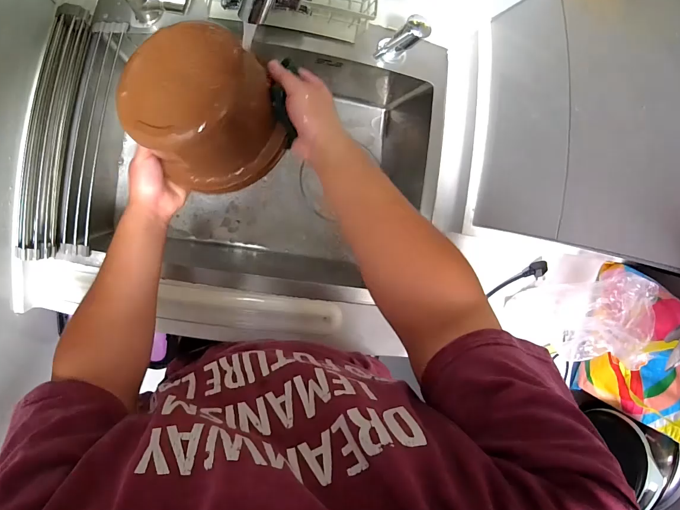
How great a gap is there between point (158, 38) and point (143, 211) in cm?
18.9

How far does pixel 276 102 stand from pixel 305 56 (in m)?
0.41

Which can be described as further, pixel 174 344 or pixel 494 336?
pixel 174 344

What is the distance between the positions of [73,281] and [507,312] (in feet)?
2.43

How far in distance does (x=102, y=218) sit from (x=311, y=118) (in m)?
0.45

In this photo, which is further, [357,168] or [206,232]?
[206,232]

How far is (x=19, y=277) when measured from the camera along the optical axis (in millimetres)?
381

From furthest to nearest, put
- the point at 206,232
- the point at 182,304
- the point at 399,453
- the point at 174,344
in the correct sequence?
1. the point at 206,232
2. the point at 174,344
3. the point at 182,304
4. the point at 399,453

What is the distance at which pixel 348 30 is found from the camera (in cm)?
46.9

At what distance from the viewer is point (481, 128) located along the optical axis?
1.716 feet

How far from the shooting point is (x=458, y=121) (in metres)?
0.55

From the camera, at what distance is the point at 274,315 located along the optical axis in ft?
1.77

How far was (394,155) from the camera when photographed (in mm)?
706

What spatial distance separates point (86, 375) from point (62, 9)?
47.2 centimetres

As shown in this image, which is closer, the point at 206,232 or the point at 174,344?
the point at 174,344

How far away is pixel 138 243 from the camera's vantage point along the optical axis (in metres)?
0.34

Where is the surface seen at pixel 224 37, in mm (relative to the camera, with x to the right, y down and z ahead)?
(-96, -193, 270)

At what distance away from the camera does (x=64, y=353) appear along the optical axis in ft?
0.87

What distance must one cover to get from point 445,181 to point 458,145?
0.06 m

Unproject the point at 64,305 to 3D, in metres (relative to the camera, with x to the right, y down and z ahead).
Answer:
(-0.399, 0.082, 0.420)

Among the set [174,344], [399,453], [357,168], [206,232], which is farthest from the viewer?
[206,232]

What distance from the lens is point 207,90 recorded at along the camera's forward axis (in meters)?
0.27

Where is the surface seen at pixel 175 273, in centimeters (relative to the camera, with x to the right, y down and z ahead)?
(-28.8, 3.4, 59.5)
